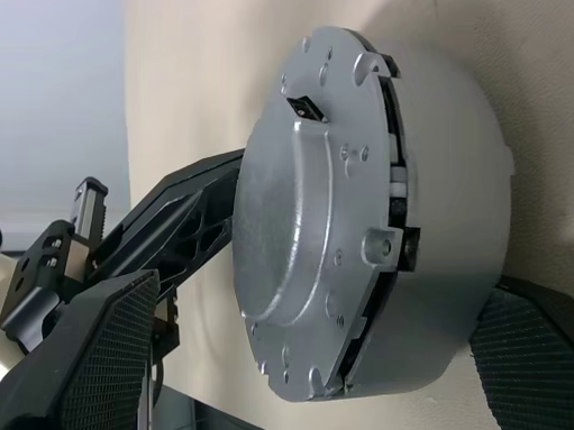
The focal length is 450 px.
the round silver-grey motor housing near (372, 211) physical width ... 6.2 centimeters
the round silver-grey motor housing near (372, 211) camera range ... 7.4 centimeters
